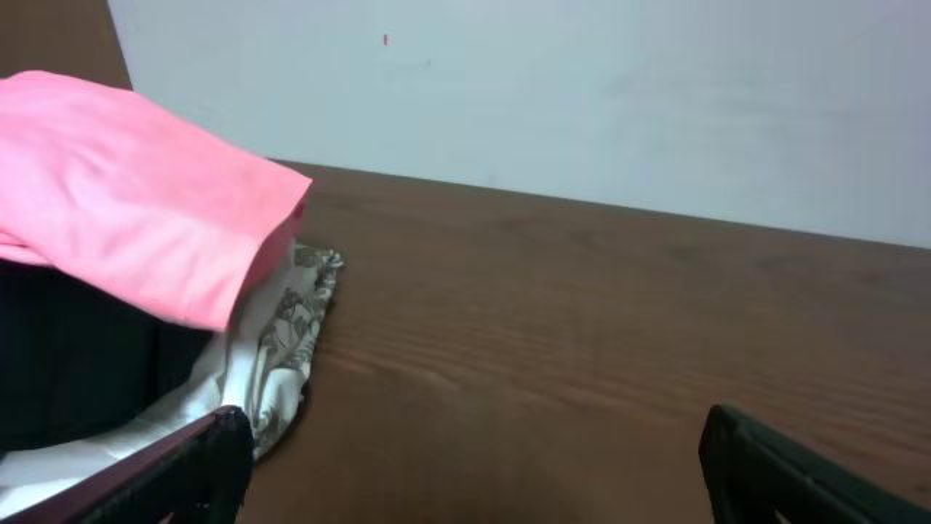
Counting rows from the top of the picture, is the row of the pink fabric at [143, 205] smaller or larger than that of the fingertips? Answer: The row number is smaller for the pink fabric at [143, 205].
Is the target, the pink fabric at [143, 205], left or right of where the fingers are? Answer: The pink fabric at [143, 205]? left.
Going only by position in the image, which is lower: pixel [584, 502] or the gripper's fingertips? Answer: In the image, pixel [584, 502] appears lower than the gripper's fingertips.
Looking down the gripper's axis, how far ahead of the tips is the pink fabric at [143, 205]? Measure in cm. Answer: Roughly 14.1 centimetres ahead of the tips.
